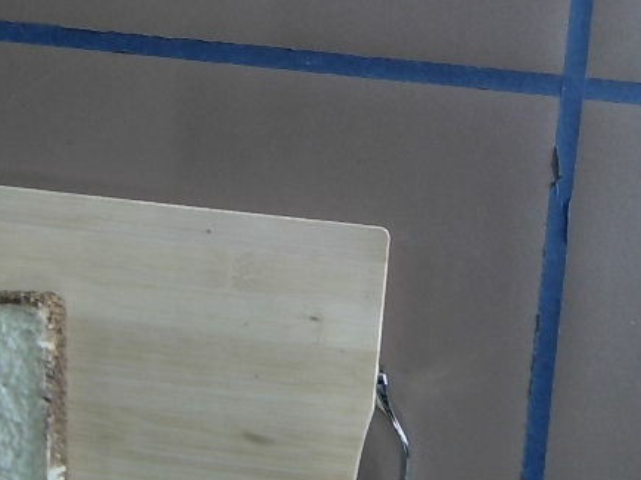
Operator: Estimate the camera's range to the surface at (569, 230). A rough figure will do.
Robot: 32 cm.
Operator: From where this photo was taken, how far away is the surface at (50, 261)? A rough figure will do.
Robot: 31 cm.
Operator: The surface at (205, 281): more than 10 cm from the lens or not? (yes/no)
Robot: Yes.
Operator: Let me know the depth of the surface at (149, 438). A rough figure will do.
Robot: 31 cm.
